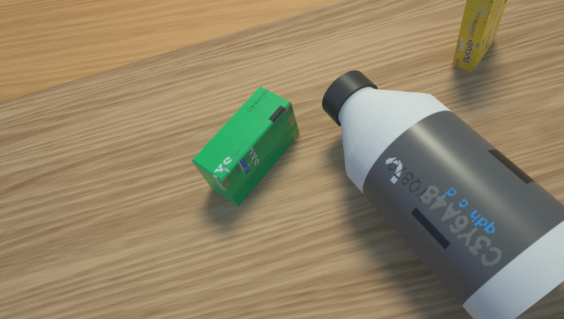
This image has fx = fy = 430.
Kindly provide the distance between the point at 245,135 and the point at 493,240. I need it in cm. 13.3 cm
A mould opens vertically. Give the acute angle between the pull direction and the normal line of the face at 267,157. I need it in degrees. 90 degrees
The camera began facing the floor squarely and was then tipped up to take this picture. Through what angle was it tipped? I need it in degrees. 32 degrees
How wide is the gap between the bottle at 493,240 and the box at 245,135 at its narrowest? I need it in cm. 1.7 cm
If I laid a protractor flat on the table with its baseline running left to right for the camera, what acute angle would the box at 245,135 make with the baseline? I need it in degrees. 51 degrees
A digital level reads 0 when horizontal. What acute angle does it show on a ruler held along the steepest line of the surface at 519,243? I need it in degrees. 14 degrees
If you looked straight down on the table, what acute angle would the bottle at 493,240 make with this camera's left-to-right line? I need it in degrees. 57 degrees
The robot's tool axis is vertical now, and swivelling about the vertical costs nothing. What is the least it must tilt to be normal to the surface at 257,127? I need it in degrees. 0 degrees
